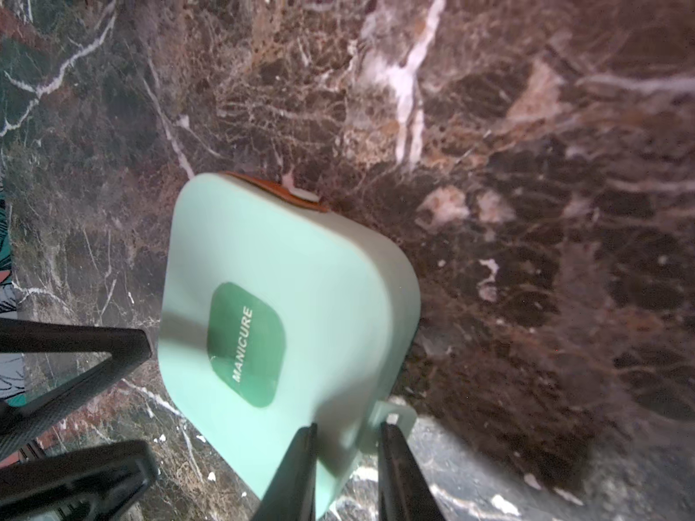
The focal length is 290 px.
How far away from the viewer does the surface at (x=569, y=413) sit?
Answer:
0.085m.
Measured from the camera, is the surface at (x=59, y=307) farther than the surface at (x=572, y=500)? (yes/no)
Answer:
Yes.
which is nearer, the surface at (x=682, y=333) or the surface at (x=431, y=70)
Answer:
The surface at (x=682, y=333).
Could you estimate how far the surface at (x=628, y=377) is from the camera?
Answer:
0.077m.
Not the pixel distance, the real one: how far is the surface at (x=431, y=70) from the surface at (x=572, y=500)?
Answer:
0.130m.
I want to know how far the surface at (x=558, y=469) is from the camera.
Answer:
0.087m.
I'd like to know the distance between the surface at (x=569, y=413) and the surface at (x=558, y=469).
Answer:
0.018m.
